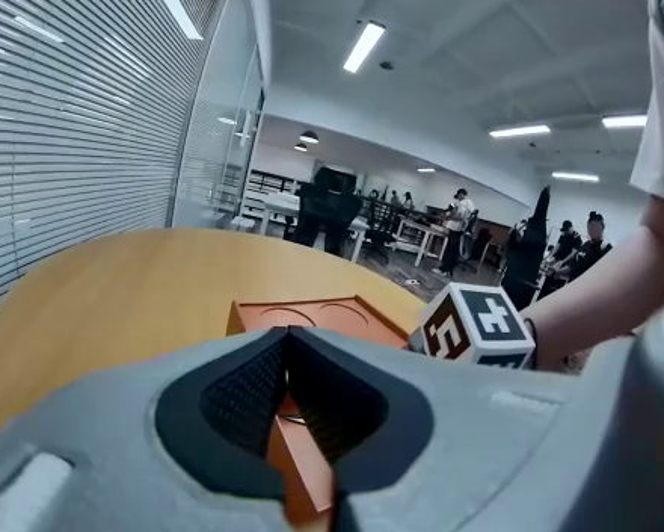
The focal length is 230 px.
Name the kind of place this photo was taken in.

An open-plan office or workspace

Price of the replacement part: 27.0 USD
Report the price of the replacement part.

The replacement part costs 27.0 USD.

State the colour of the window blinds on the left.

The blinds are white or light grey.

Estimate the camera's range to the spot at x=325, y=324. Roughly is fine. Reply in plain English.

Around 35 centimeters.

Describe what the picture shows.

A gripper is held over an orange box beside a wooden table, with a person's arm next to a patterned cube and people and desks in the background.

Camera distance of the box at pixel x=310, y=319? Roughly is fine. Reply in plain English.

The box at pixel x=310, y=319 sits about 35 centimeters away.

